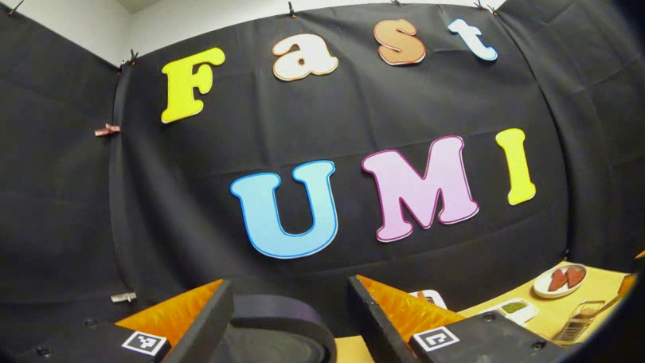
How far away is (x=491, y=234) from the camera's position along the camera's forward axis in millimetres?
701

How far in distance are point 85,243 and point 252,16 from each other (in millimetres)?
1287

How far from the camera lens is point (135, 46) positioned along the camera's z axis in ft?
3.161

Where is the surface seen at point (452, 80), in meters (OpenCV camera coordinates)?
(0.494, -0.399, 0.783)

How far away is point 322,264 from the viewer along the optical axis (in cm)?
75.3

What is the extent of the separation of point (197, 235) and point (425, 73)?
1022 mm

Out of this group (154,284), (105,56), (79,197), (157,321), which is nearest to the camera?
(157,321)

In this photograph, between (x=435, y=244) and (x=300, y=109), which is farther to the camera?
(x=300, y=109)

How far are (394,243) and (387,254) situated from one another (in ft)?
0.146

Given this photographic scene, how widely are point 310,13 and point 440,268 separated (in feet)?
3.965

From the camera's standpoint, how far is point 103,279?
1.835ft

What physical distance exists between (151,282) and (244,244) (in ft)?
1.345

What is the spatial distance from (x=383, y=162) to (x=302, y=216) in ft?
1.027

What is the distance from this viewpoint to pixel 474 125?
0.750 meters

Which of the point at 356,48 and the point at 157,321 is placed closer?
the point at 157,321

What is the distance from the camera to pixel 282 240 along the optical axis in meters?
0.761

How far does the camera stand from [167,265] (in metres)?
0.732

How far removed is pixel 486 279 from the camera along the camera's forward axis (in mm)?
683

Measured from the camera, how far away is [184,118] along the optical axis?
2.646 ft

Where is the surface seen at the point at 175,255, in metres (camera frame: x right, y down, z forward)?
(-0.487, 0.299, 0.734)

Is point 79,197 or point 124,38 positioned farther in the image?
point 124,38

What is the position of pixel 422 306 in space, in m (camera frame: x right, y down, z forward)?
(0.050, 0.069, 0.104)

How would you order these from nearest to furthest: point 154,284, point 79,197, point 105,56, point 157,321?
point 157,321
point 79,197
point 154,284
point 105,56
